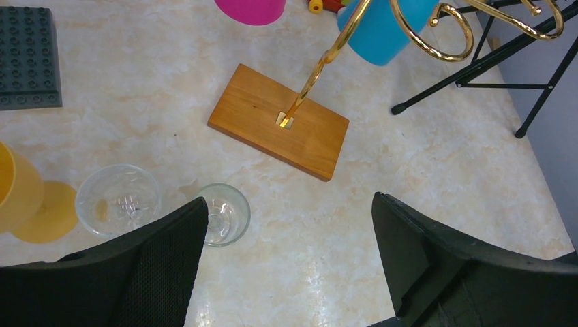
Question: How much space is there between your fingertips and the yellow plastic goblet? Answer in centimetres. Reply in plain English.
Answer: 25cm from the fingertips.

